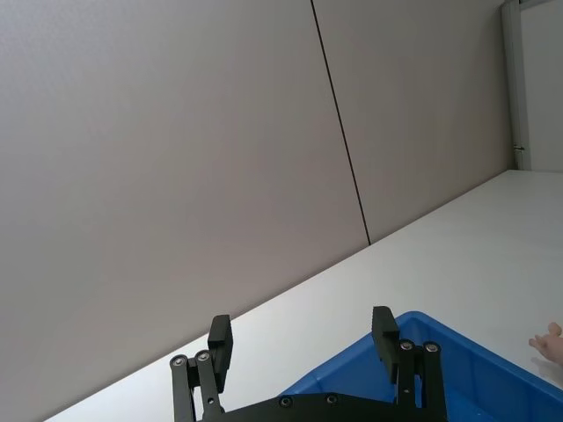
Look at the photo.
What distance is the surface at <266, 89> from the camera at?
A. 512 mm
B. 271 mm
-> A
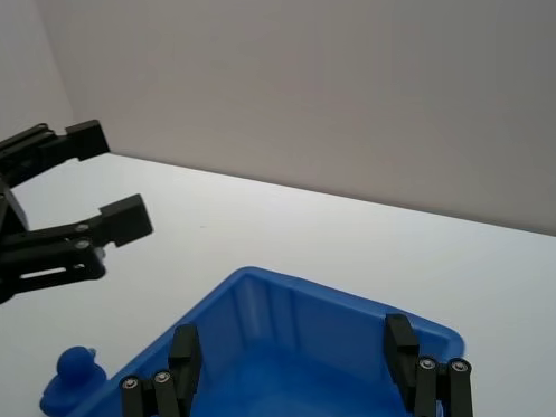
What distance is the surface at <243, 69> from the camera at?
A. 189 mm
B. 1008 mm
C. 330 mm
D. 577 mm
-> D
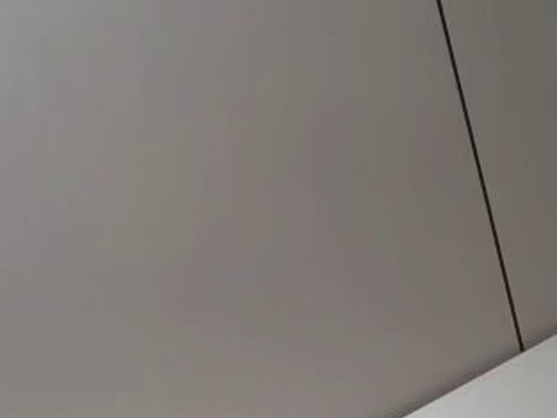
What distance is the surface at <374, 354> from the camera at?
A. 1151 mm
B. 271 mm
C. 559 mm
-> C
